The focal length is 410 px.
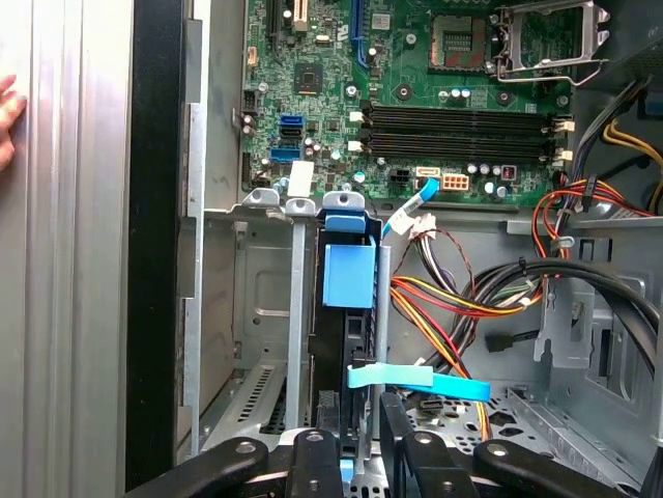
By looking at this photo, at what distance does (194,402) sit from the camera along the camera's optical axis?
16.5 cm

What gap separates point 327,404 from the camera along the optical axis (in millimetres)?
156

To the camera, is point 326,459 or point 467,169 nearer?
point 326,459

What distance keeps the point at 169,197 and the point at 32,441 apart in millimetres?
326

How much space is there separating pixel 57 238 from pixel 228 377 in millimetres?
187

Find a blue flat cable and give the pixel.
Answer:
[430, 383]

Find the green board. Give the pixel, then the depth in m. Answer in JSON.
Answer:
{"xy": [435, 73], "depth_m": 0.305}

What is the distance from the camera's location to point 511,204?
0.313m

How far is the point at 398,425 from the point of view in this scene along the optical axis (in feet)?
0.408

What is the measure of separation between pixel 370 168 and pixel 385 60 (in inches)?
3.23

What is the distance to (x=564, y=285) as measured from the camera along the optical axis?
0.884ft

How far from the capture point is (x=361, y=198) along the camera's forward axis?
0.169 m

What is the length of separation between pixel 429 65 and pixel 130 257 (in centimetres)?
25.4

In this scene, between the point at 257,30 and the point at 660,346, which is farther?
the point at 257,30

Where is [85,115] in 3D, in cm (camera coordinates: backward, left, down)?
(-33.1, 20.1, -11.3)

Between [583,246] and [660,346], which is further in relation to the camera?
[583,246]

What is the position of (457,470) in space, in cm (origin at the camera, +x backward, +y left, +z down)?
(-9.3, -2.9, 5.0)

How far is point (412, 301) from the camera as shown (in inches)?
10.49

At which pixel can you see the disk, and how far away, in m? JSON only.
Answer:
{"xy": [349, 278], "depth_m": 0.172}

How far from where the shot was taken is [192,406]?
0.165 metres
